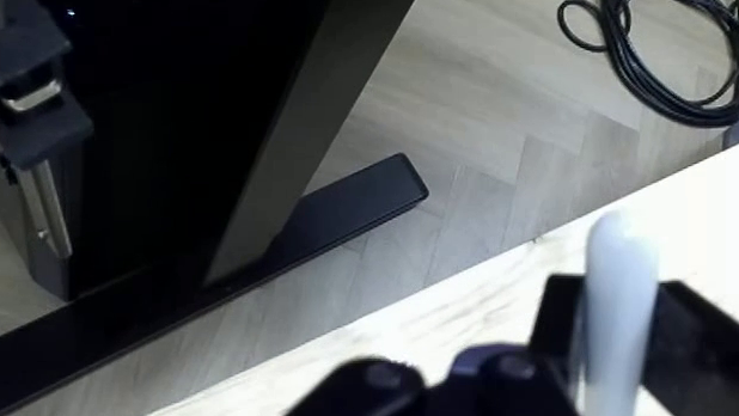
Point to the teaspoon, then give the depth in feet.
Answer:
not in frame
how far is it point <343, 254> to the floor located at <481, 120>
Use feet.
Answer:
1.0 ft
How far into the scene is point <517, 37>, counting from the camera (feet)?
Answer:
4.5 ft
